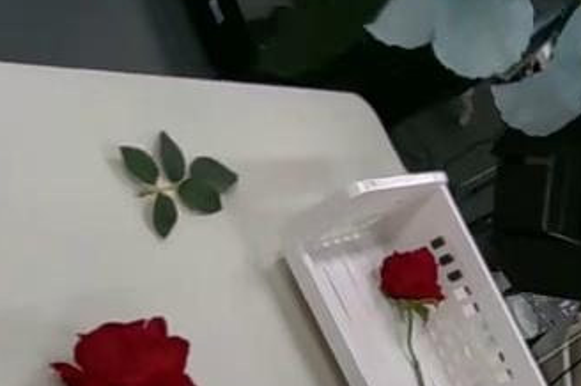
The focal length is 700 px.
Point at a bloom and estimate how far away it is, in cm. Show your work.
Position in the image: (142, 360)
Edges: (60, 375), (187, 356)
Apparent span = sqrt((187 - 60)^2 + (375 - 356)^2) = 128 px
Physical span ≈ 8.5 cm
Depth = focal length * physical span / apparent span = 700 * 8.5 / 128 = 46.5 cm
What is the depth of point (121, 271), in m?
0.579
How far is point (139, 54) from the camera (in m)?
1.933
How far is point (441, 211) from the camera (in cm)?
92.5
